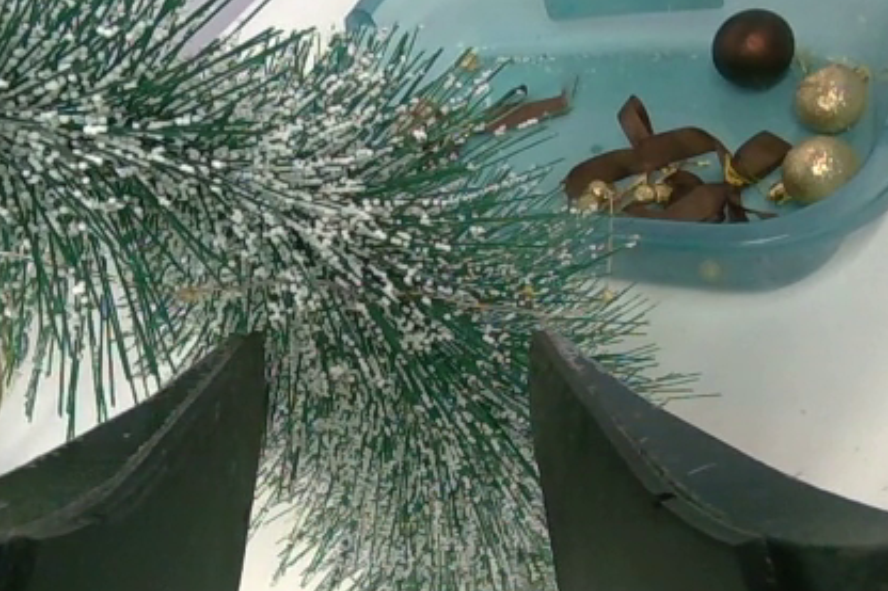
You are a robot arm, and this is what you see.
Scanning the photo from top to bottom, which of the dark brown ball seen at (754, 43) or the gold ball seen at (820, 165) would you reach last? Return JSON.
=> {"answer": "the gold ball"}
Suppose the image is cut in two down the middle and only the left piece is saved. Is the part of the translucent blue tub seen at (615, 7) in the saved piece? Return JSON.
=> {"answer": "no"}
